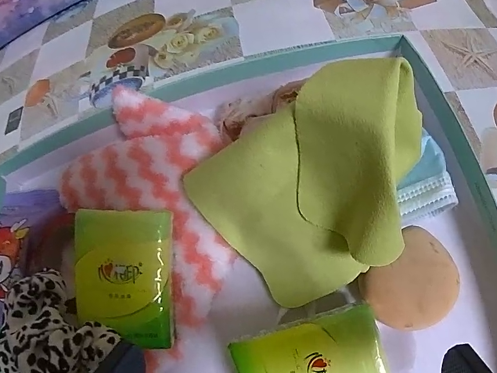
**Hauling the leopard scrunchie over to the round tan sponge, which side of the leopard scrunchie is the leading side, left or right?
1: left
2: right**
2

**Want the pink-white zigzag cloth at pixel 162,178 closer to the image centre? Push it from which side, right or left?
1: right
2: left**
2

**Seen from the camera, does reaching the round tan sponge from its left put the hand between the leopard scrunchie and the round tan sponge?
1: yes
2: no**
1

